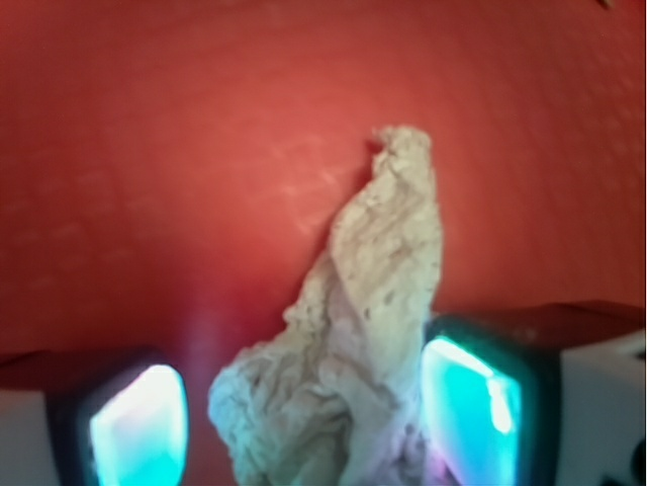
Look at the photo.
Camera distance of the surface at (585, 69)?
[A] 10.0 centimeters
[B] 20.9 centimeters
[A] 10.0 centimeters
What distance separates the surface at (582, 85) from the camera?
[A] 19.7 centimeters
[B] 10.0 centimeters
[B] 10.0 centimeters
Give me the depth of the surface at (614, 120).
[A] 1.2 centimeters
[B] 5.0 centimeters
[C] 2.5 centimeters
[D] 10.1 centimeters
[D] 10.1 centimeters
Less than 13 centimeters from the camera: is that where the surface at (269, 146) is?
[A] Yes
[B] No
[A] Yes
Camera distance of the surface at (104, 323)?
[A] 8.7 centimeters
[B] 13.8 centimeters
[A] 8.7 centimeters
At what distance from the camera does the surface at (232, 271) appear?
[A] 9.0 centimeters
[B] 13.9 centimeters
[A] 9.0 centimeters
The surface at (582, 85) and the surface at (567, 242): distance?
[A] 22.1 centimeters
[B] 10.8 centimeters
[C] 5.3 centimeters
[D] 45.0 centimeters
[C] 5.3 centimeters
